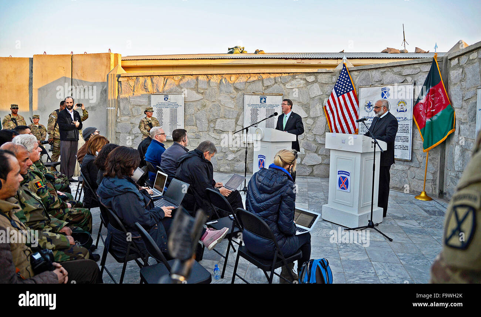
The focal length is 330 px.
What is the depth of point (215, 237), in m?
3.182
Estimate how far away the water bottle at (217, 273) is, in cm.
329.3
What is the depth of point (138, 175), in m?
3.711
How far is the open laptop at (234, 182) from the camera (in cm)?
448.4
